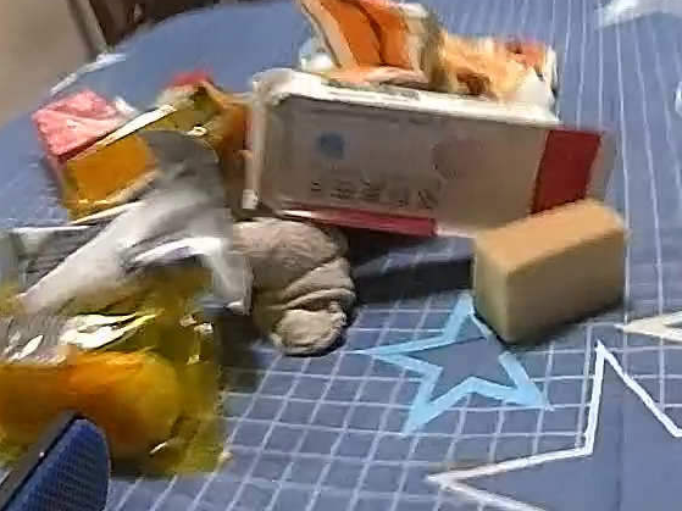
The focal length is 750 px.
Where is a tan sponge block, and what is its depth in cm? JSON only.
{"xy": [547, 270], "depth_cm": 22.8}
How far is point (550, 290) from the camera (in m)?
0.230
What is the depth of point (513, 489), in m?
0.179
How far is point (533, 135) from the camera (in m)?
0.262
